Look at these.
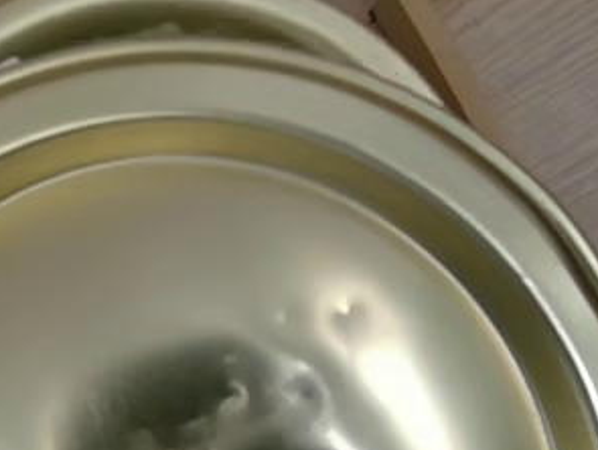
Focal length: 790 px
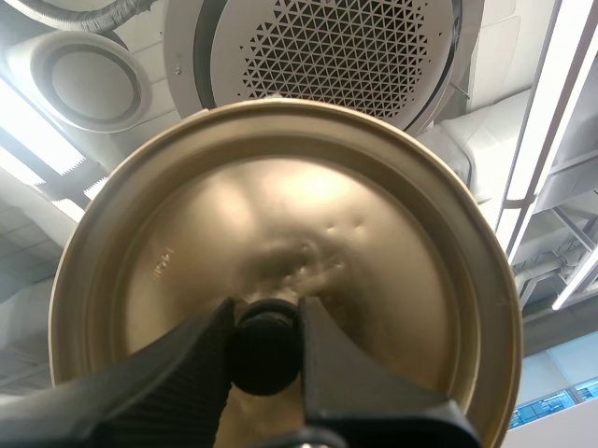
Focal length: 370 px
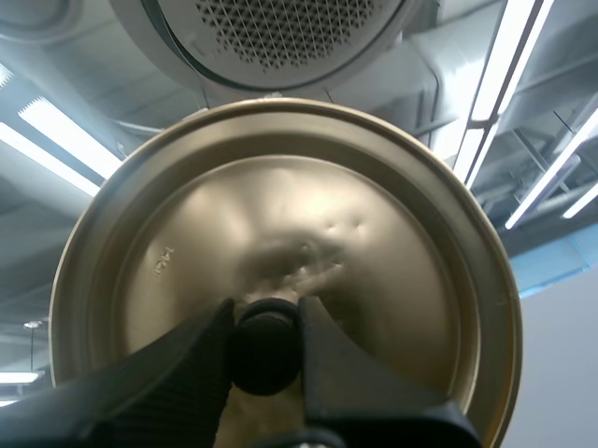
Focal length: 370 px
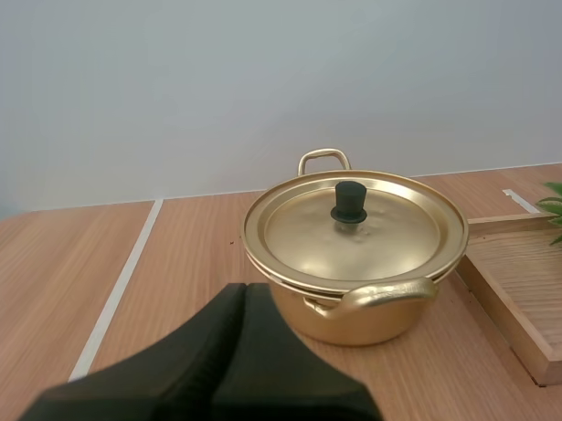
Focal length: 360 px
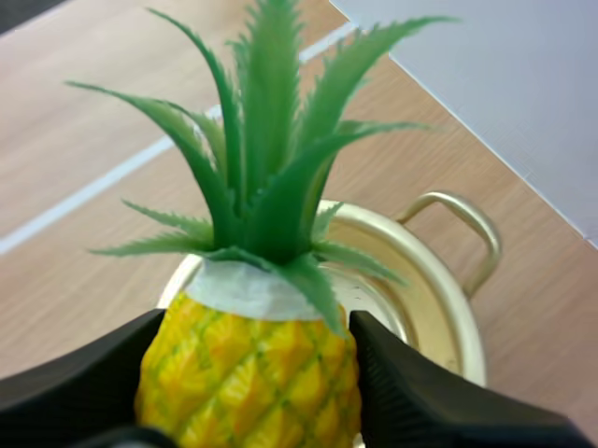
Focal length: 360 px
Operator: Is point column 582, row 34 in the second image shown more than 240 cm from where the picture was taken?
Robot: no
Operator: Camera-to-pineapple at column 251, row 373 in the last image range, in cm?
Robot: approximately 7.6 cm
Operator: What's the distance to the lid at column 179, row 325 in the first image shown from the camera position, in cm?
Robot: approximately 13.3 cm
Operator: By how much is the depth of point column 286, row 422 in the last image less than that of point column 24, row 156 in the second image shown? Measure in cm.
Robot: 102.7 cm
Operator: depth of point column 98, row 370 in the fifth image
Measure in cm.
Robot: approximately 8.0 cm
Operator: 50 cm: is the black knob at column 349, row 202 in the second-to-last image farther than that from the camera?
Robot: no
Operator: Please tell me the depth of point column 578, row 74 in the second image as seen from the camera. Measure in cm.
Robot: approximately 112.6 cm
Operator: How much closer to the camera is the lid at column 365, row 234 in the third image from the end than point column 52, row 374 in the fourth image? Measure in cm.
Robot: 10.9 cm
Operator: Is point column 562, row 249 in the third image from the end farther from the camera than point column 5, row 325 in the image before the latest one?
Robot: yes
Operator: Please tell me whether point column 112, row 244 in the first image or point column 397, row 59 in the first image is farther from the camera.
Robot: point column 397, row 59 in the first image
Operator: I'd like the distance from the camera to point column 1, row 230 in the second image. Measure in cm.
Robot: approximately 187.2 cm
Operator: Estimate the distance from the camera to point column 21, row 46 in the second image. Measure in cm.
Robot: approximately 100.1 cm
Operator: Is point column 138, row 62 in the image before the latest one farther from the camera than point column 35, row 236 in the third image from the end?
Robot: no
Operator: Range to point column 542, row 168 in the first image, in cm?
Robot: approximately 25.8 cm
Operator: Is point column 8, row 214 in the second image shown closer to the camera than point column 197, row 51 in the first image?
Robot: no
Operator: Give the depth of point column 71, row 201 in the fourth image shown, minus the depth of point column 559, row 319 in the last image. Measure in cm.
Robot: 24.3 cm
